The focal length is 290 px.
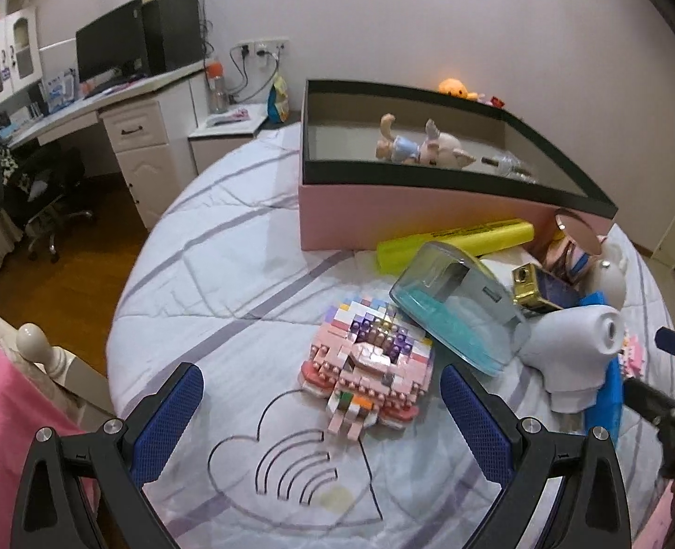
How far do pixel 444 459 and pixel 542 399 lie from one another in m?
0.067

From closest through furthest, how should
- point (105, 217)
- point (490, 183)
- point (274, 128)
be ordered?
1. point (490, 183)
2. point (274, 128)
3. point (105, 217)

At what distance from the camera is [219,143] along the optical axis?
3.314ft

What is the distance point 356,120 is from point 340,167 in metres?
0.230

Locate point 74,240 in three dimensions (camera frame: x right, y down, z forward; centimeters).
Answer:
(-151.5, -21.5, 113.9)

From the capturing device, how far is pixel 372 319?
0.387 feet

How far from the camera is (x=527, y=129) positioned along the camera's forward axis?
27.3 cm

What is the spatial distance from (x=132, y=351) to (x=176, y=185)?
1.119 meters

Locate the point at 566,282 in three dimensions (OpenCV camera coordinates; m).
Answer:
(0.159, 0.004, 0.152)

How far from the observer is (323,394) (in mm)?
106

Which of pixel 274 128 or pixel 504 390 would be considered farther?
pixel 274 128

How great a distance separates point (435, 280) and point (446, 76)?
1.412 m

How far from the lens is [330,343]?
10.9cm

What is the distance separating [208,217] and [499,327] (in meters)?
0.189

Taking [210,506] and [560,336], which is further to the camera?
[560,336]

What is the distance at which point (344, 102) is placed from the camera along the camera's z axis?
30.3cm

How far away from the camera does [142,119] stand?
2.478 feet

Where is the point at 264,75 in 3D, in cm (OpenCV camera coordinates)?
(-32.8, -94.6, 109.3)

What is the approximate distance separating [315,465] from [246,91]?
1498mm

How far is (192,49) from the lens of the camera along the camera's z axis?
0.853 meters

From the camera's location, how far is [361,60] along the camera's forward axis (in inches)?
41.04

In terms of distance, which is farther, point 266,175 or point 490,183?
point 266,175

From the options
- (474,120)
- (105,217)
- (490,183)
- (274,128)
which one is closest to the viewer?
(490,183)
